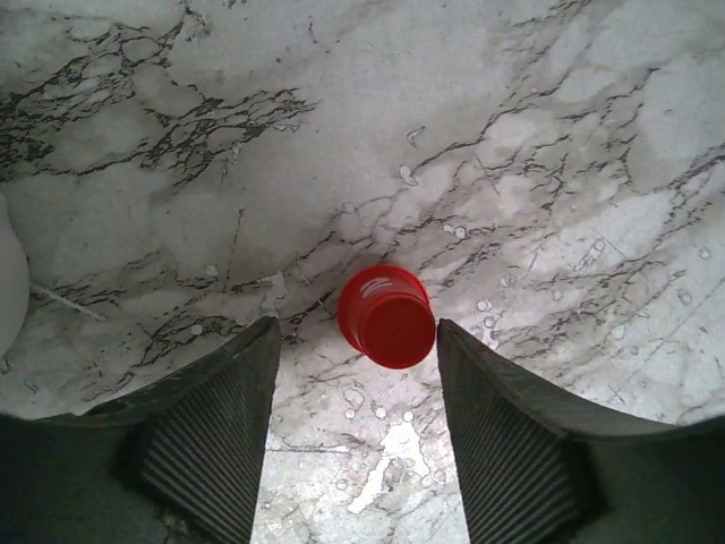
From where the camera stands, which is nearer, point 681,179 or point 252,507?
point 252,507

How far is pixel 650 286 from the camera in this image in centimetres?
19.9

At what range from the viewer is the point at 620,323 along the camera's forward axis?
19.8 cm

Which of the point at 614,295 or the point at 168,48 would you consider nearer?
the point at 168,48

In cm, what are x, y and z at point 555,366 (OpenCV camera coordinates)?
(8.6, 4.1, 19.6)

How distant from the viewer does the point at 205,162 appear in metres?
0.170

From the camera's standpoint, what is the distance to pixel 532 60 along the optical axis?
0.184 m

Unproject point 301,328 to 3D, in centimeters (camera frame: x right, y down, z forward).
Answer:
(-2.4, 2.2, 17.9)

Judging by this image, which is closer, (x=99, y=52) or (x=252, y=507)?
(x=252, y=507)

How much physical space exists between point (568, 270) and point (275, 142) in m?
0.135

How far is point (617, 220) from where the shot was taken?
0.639 feet

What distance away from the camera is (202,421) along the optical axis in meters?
0.081

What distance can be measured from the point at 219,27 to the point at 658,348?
9.14 inches

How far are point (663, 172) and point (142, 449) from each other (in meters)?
0.224

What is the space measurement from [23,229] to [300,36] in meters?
0.127

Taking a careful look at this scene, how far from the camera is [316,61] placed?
0.566 feet

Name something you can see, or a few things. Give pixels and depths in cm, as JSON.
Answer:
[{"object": "red capsule", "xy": [385, 316], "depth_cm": 13.9}]

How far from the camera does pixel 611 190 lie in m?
0.193
